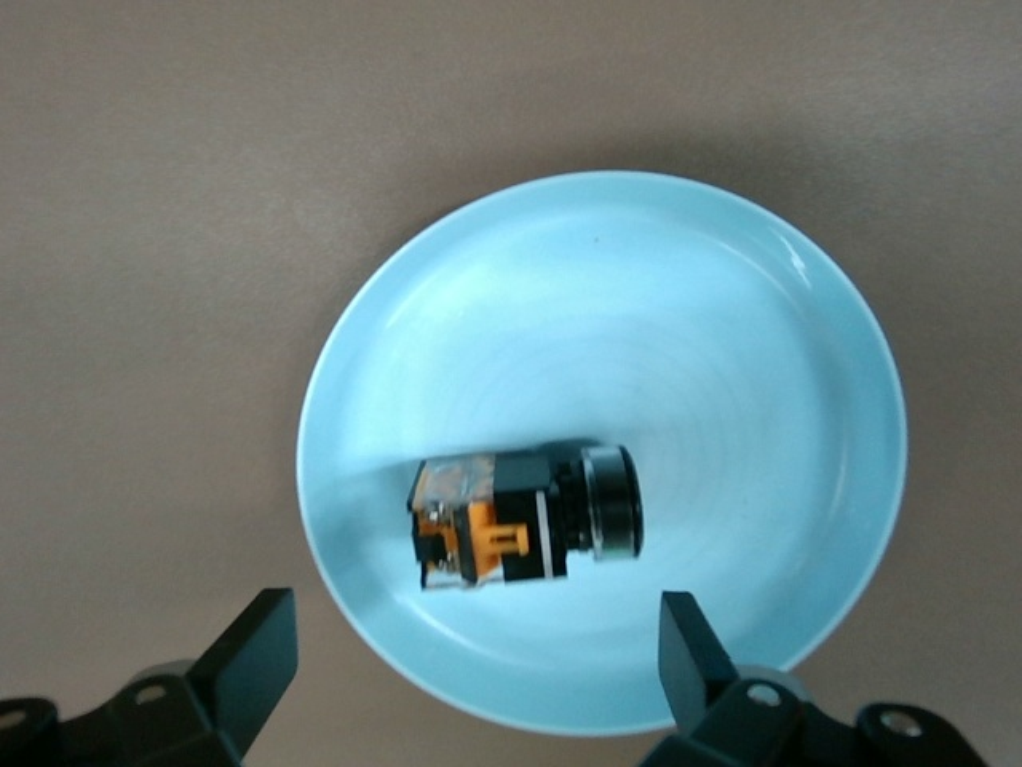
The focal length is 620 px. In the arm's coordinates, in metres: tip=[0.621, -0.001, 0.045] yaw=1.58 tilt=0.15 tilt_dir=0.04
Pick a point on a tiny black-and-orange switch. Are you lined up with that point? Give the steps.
Tiny black-and-orange switch: pixel (524, 518)
Going straight down, the gripper lands at: (479, 595)
Gap right in the picture: about 0.013 m
Gap up in the picture: about 0.025 m
Picture right, in the arm's axes = (cos(yaw), sin(yaw)) = (cos(1.58), sin(1.58)) = (-0.009, 1.000)
Picture up, in the arm's axes = (-sin(yaw), cos(yaw)) = (-1.000, -0.009)
Move = gap right * picture right + gap up * picture up = 0.013 * (-0.009, 1.000) + 0.025 * (-1.000, -0.009) = (-0.025, 0.013) m
Target = tip + move = (0.621, -0.001) + (-0.025, 0.013) = (0.596, 0.012) m
Distance to move = sqrt((-0.025)^2 + 0.013^2) = 0.028 m
Lined up (within 0.02 m)? 0.028 >= 0.02, so no
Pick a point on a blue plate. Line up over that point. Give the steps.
Blue plate: pixel (767, 286)
Going straight down, the gripper lands at: (479, 595)
Gap right in the picture: about 0.087 m
Gap up in the picture: about 0.085 m
Picture right, in the arm's axes = (cos(yaw), sin(yaw)) = (cos(1.58), sin(1.58)) = (-0.009, 1.000)
Picture up, in the arm's axes = (-sin(yaw), cos(yaw)) = (-1.000, -0.009)
Move = gap right * picture right + gap up * picture up = 0.087 * (-0.009, 1.000) + 0.085 * (-1.000, -0.009) = (-0.086, 0.086) m
Target = tip + move = (0.621, -0.001) + (-0.086, 0.086) = (0.535, 0.085) m
Distance to move = sqrt((-0.086)^2 + 0.086^2) = 0.122 m
Lined up before the move (within 0.02 m)? 0.122 >= 0.02, so no
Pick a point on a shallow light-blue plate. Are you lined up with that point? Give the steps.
Shallow light-blue plate: pixel (767, 334)
Going straight down, the gripper lands at: (479, 595)
Gap right in the picture: about 0.089 m
Gap up in the picture: about 0.070 m
Picture right, in the arm's axes = (cos(yaw), sin(yaw)) = (cos(1.58), sin(1.58)) = (-0.009, 1.000)
Picture up, in the arm's axes = (-sin(yaw), cos(yaw)) = (-1.000, -0.009)
Move = gap right * picture right + gap up * picture up = 0.089 * (-0.009, 1.000) + 0.070 * (-1.000, -0.009) = (-0.071, 0.088) m
Target = tip + move = (0.621, -0.001) + (-0.071, 0.088) = (0.550, 0.087) m
Distance to move = sqrt((-0.071)^2 + 0.088^2) = 0.113 m
Lined up (within 0.02 m)? 0.113 >= 0.02, so no
